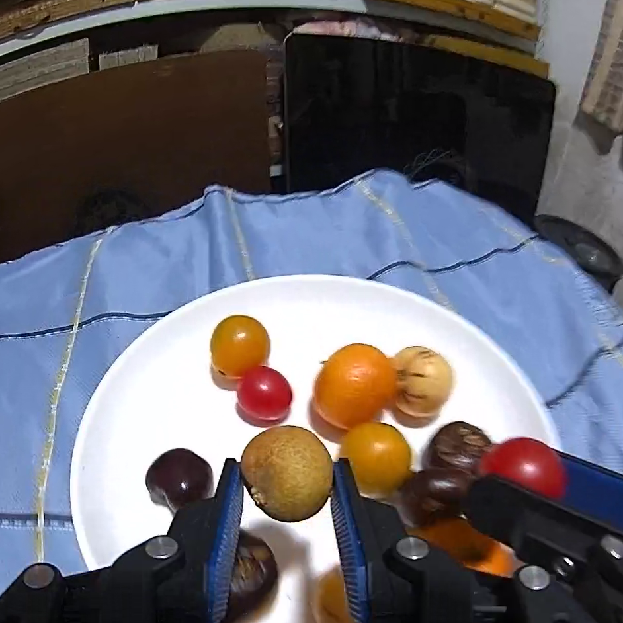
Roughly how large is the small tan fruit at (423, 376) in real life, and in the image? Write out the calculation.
Real size ~ 3.8 cm
Edge pixels: (422, 347), (425, 416)
Size in the image = sqrt((425 - 422)**2 + (416 - 347)**2) = 69 px
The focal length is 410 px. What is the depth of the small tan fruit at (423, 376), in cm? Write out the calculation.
Depth = focal length * real size / size in the image = 410 * 3.8 / 69 = 22.6 cm
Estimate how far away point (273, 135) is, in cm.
100.6
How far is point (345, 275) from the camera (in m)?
0.334
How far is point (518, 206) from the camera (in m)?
1.223
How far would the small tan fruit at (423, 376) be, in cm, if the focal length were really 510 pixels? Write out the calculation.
Depth = focal length * real size / size in the image = 510 * 3.8 / 69 = 28.1 cm
